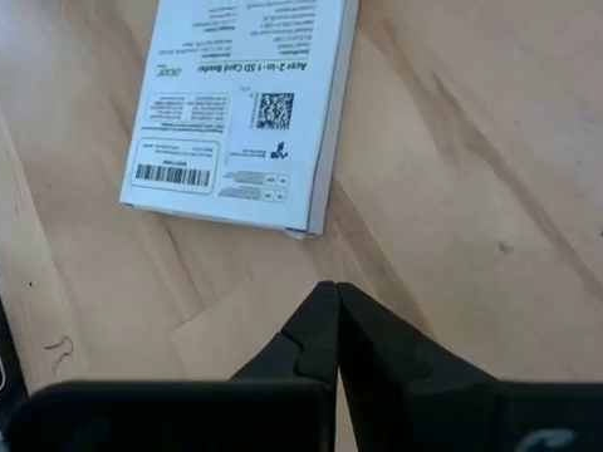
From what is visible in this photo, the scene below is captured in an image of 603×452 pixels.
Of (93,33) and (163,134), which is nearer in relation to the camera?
(163,134)

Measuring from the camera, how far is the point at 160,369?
0.17 metres

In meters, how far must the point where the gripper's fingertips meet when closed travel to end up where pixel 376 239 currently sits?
0.04

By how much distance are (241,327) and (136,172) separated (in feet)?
0.27

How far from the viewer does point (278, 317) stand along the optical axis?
0.499 ft

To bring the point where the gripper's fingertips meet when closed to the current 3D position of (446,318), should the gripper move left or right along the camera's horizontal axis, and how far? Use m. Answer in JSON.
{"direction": "right", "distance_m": 0.038}

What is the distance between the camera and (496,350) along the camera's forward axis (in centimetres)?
12.4

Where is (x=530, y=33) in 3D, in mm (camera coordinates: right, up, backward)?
(73, 62, -131)

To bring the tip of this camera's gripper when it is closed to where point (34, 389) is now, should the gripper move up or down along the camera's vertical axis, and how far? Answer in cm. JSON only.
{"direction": "down", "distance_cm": 6.1}

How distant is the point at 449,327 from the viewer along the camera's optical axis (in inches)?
5.13

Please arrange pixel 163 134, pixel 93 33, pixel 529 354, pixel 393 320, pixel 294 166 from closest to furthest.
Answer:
pixel 393 320 → pixel 529 354 → pixel 294 166 → pixel 163 134 → pixel 93 33

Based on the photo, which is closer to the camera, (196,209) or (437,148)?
(437,148)

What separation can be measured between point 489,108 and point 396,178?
0.04m

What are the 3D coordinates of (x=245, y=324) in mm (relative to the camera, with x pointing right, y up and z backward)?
(-22, -38, -157)

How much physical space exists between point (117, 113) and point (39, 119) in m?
0.06

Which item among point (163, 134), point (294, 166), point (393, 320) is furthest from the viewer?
point (163, 134)

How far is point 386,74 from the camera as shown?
147mm

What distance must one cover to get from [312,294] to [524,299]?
0.231 ft

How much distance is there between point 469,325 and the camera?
12.8 centimetres

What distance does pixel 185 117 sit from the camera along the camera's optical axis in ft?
0.55

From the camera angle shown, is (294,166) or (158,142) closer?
(294,166)

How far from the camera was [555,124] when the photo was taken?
0.411ft

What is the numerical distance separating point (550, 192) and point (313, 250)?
0.256 feet

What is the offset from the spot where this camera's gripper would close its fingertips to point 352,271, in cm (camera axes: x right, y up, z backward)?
(0.9, 0.3, -3.5)

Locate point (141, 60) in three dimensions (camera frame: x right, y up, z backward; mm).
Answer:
(-76, 79, -193)

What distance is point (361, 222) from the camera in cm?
14.5

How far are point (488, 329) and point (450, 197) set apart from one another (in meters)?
0.04
